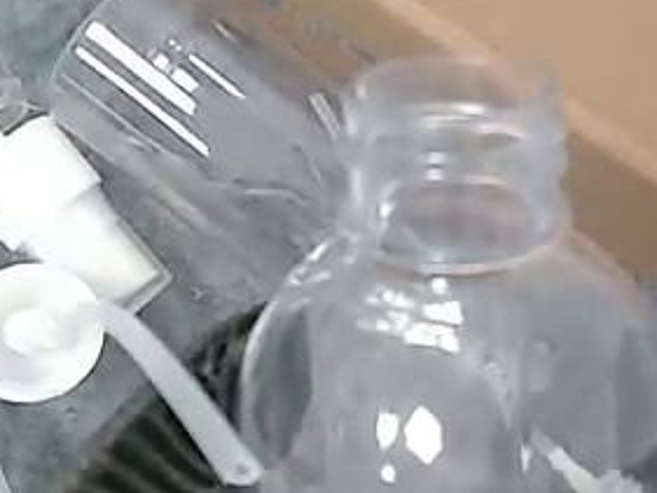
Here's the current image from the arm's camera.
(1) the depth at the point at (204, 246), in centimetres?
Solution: The depth is 24.2 cm.
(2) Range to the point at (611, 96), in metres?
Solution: It's about 0.265 m away.
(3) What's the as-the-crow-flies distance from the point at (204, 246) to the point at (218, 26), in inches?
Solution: It's about 2.1 in.
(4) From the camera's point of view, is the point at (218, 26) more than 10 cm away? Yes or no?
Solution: yes
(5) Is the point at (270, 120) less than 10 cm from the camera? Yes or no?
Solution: no
